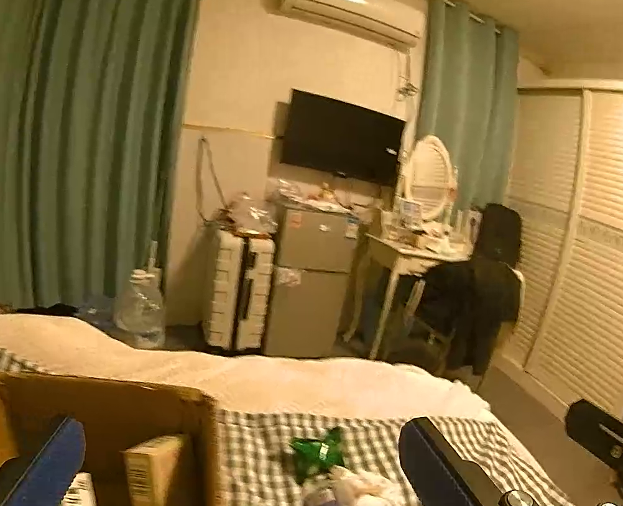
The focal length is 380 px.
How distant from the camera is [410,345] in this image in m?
2.31

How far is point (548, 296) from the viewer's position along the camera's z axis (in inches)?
85.18

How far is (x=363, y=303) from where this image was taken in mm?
2344

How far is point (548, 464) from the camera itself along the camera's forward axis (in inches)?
57.04

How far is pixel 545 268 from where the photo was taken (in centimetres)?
222.0

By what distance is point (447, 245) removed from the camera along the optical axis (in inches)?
86.43

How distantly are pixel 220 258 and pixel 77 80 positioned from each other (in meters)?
1.30

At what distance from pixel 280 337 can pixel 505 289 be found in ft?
3.80

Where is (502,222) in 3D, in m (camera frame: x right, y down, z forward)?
(1.325, -0.245, 2.417)

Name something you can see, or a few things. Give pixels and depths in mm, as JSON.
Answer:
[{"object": "cardboard box", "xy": [156, 406], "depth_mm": 300}]

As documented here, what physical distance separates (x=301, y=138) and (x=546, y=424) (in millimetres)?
2165

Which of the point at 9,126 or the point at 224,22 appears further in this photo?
the point at 224,22

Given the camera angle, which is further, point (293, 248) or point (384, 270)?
point (384, 270)

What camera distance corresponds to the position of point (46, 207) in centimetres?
175.7

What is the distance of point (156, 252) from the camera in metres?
2.05

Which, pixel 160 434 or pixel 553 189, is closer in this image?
pixel 160 434

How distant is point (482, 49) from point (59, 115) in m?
2.78

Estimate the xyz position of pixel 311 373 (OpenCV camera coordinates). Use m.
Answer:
(0.003, 0.206, 0.641)
